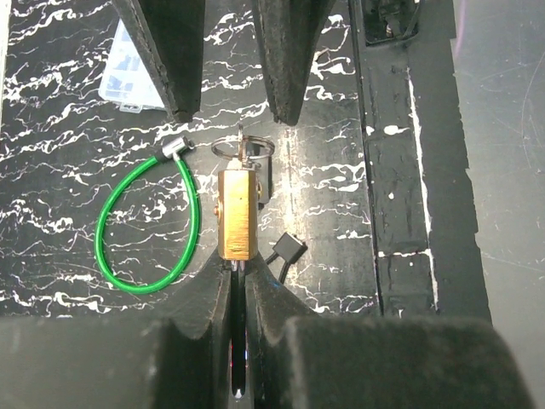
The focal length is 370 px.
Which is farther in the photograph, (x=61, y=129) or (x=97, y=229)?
(x=61, y=129)

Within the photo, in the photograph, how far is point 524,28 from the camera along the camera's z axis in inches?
19.28

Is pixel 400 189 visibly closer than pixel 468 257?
No

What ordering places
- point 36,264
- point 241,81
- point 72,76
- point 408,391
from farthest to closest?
point 72,76
point 36,264
point 241,81
point 408,391

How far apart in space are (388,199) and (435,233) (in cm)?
7.0

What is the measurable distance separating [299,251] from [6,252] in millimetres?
562

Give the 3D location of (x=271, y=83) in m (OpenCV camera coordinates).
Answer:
(-0.001, -0.035, 0.106)

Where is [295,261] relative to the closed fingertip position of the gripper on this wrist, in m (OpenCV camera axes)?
(0.044, 0.058, 0.360)

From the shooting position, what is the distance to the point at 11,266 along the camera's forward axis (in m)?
0.645

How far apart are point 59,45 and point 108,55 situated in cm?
13.4

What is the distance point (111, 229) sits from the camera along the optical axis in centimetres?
60.0

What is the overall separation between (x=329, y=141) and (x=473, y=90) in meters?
0.191

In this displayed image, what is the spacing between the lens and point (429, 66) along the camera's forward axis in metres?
0.512

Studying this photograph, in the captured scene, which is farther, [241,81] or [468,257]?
[241,81]

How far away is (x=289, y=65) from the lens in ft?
0.332

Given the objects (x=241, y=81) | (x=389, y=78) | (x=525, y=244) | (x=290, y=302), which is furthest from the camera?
(x=241, y=81)

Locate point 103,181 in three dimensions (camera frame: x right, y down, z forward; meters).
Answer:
(-0.295, -0.039, 0.620)

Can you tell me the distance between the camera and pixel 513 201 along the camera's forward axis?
1.508 ft

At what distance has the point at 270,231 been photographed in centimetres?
53.0

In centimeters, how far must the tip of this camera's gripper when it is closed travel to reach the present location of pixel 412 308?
38.7

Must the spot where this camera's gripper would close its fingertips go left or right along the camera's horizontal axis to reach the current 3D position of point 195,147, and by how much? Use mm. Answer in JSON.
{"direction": "left", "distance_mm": 110}

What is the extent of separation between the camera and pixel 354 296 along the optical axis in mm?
487

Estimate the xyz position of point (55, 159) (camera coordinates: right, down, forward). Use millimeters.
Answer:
(-406, -84, 658)

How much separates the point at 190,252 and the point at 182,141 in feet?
0.573

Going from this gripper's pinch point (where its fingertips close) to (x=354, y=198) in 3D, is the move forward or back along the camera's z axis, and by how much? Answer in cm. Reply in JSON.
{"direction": "forward", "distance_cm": 36.0}

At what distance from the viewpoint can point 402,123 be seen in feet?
1.675

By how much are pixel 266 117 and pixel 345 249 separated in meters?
0.227
